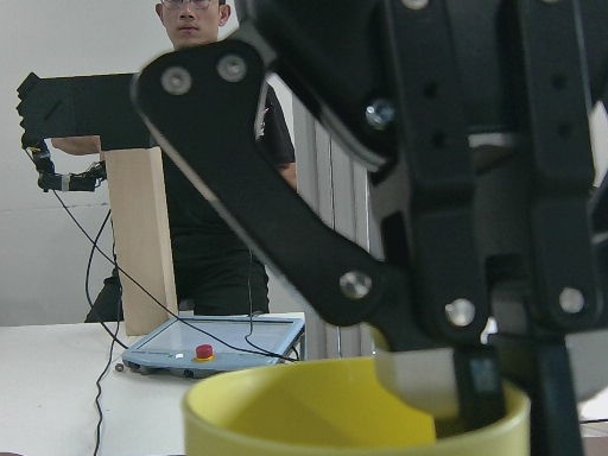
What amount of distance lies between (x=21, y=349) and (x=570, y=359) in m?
1.233

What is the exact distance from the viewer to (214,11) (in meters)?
1.427

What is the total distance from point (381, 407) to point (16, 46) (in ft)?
8.777

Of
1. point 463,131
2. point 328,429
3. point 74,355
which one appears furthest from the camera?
point 74,355

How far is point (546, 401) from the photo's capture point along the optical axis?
11.3cm

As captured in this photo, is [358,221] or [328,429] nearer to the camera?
[328,429]

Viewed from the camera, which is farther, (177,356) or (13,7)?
(13,7)

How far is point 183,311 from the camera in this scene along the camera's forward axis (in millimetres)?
1347

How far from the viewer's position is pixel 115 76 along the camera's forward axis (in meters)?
1.089

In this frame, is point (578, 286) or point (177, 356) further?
point (177, 356)

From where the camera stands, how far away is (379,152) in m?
0.114

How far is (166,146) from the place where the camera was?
111 mm

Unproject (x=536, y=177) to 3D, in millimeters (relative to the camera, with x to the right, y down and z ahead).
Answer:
(46, -10, 110)

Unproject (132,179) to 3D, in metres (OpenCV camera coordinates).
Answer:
(-0.354, -0.099, 1.136)

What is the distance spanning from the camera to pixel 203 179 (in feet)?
0.360

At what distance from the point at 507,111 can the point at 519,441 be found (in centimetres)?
6.4

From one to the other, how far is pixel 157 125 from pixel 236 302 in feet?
4.259

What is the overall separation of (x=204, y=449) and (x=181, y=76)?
0.070 metres

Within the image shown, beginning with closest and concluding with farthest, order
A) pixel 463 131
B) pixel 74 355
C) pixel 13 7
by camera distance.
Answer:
pixel 463 131 → pixel 74 355 → pixel 13 7

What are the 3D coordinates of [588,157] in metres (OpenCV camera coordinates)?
(0.057, -0.014, 0.110)

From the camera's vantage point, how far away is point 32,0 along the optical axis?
2334mm

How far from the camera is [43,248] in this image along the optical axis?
2.465m

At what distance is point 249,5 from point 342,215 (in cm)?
38.8
